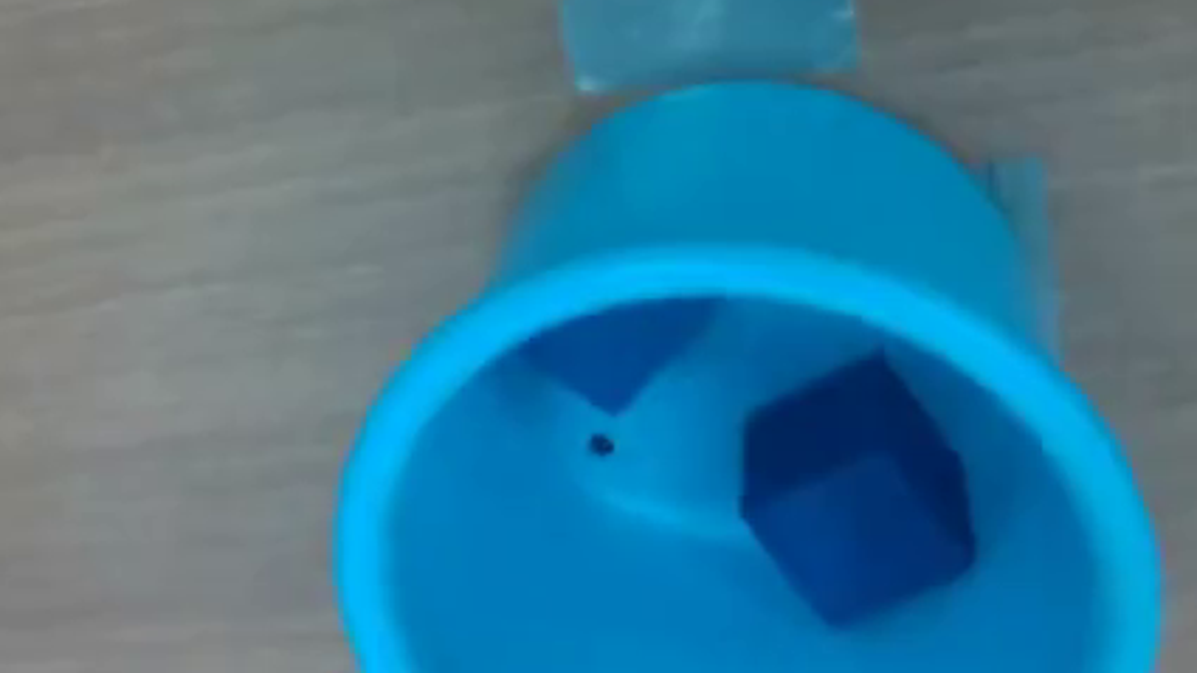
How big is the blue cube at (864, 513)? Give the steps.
Real size ≈ 3.5 cm
Edges: (802, 389), (907, 598)
Size in pixels = √((907 - 802)² + (598 - 389)²) = 234 px
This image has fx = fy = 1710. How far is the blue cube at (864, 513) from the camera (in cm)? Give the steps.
Distance = focal length · real size / size in pixels = 1710 · 3.5 / 234 = 25.6 cm
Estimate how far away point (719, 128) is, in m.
0.240
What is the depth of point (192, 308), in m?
0.293
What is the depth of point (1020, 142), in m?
0.259
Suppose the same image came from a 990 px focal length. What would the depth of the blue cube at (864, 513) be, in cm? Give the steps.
Distance = focal length · real size / size in pixels = 990 · 3.5 / 234 = 14.8 cm
